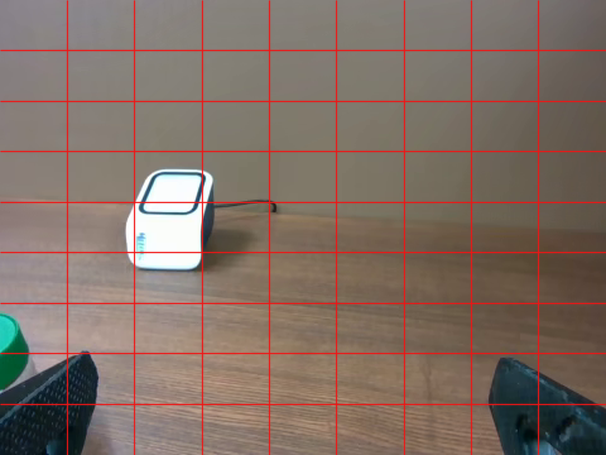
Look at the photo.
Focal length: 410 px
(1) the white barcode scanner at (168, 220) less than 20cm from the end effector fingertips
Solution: No
